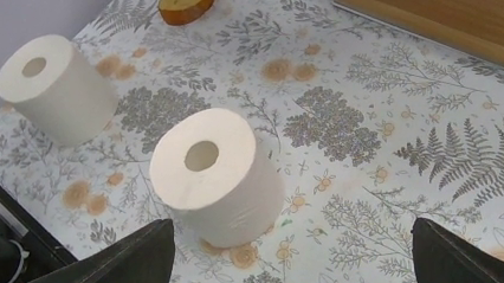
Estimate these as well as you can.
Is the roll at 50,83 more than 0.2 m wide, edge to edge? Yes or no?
No
